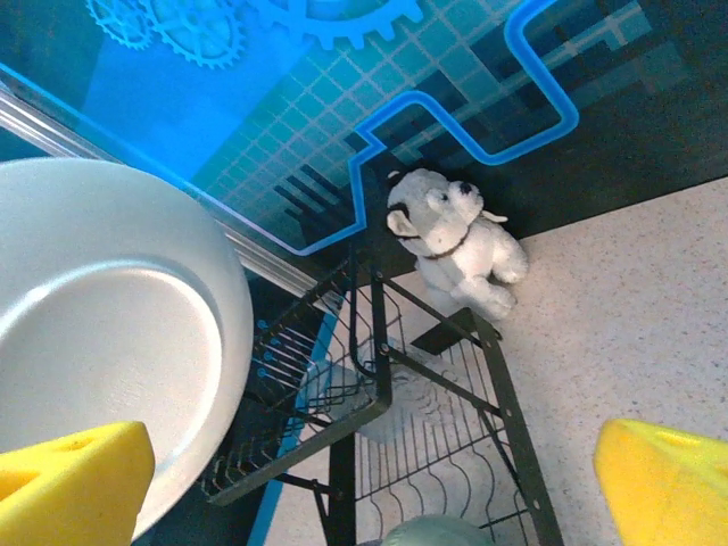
- how much further does the gripper need to advance to be level with the plate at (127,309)
- approx. 103mm
- Side offset from my fingertips to the plate?
- left 108mm
